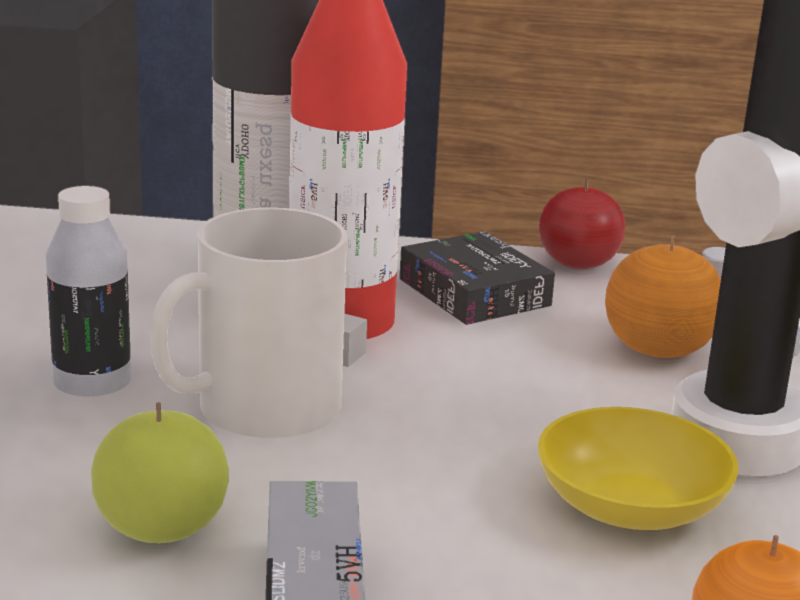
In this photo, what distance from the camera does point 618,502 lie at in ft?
2.469

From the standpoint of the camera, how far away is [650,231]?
9.512 ft

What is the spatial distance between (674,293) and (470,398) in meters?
0.153

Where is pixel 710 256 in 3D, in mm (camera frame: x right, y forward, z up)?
(232, 1076, 33)

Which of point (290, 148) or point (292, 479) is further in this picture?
point (290, 148)

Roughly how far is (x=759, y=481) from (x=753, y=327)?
0.093 metres

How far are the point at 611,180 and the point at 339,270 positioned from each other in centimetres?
208.0

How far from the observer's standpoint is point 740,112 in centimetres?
278.4

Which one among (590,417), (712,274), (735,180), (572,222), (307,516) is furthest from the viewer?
(572,222)

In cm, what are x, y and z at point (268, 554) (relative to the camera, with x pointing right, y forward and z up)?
(-6.2, 68.1, -12.1)

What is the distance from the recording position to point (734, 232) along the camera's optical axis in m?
0.798

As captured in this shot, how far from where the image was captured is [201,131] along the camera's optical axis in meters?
3.073

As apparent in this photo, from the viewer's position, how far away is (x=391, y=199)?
0.963 m

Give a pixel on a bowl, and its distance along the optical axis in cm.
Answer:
(637, 466), 84.0 cm

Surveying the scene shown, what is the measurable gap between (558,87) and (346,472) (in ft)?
6.770

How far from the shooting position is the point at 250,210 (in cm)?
89.0

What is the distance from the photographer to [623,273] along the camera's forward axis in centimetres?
96.5

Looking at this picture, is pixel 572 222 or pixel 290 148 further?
pixel 572 222

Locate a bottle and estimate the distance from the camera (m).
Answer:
[88, 297], 0.872 m
